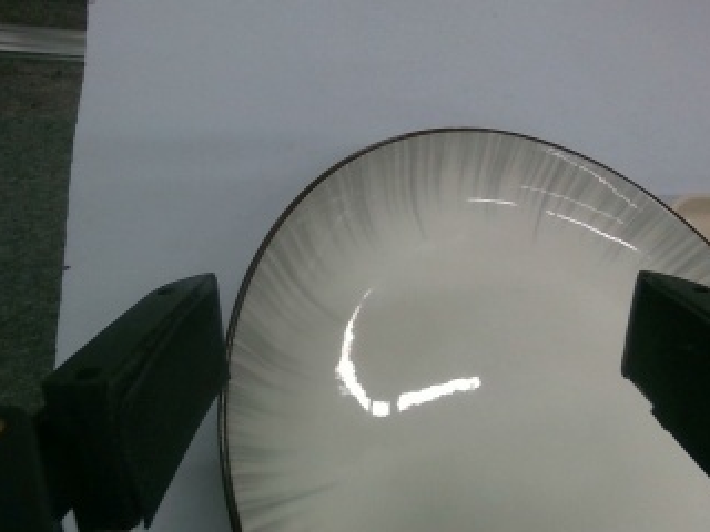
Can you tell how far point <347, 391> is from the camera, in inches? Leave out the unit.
5.6
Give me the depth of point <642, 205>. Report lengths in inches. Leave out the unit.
6.8
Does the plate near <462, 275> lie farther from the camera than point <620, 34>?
No.
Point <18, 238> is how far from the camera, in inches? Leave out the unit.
32.5
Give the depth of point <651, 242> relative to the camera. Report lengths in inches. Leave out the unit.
6.9
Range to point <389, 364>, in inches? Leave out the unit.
6.0
